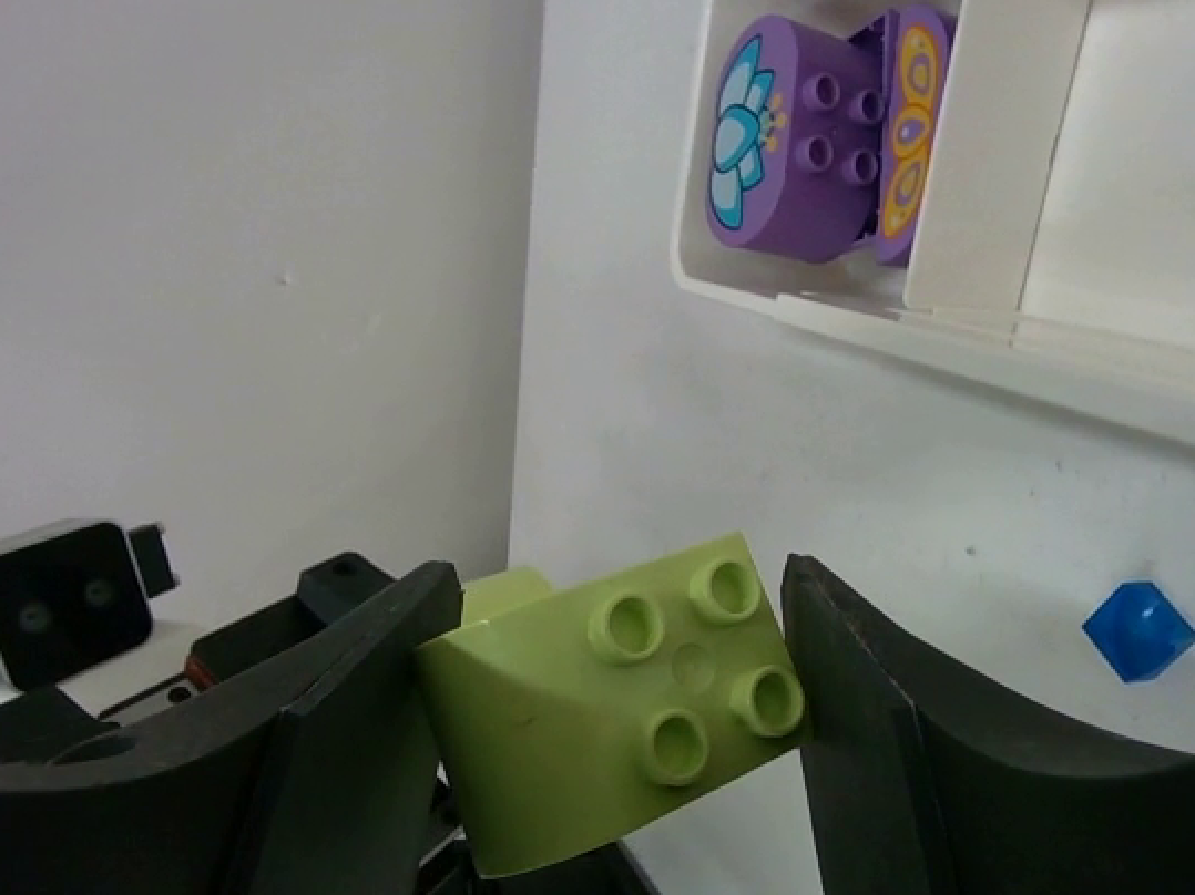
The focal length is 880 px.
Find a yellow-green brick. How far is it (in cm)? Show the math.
Location: (604, 734)
Edges: (440, 746), (783, 640)
Size in the image = sqrt((783 - 440)**2 + (746 - 640)**2) = 359 px
Physical size ~ 5.0 cm
Depth = focal length * physical size / size in the image = 880 * 5.0 / 359 = 12.3 cm
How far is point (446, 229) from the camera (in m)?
0.68
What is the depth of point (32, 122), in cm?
55.1
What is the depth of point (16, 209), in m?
0.56
